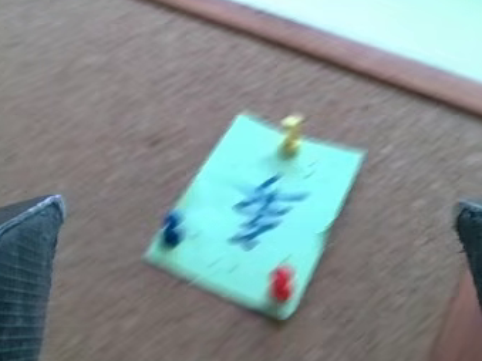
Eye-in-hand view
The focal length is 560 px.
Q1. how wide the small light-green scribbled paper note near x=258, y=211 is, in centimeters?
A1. 5.1

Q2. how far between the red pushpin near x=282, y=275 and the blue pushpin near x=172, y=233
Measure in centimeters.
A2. 3.9

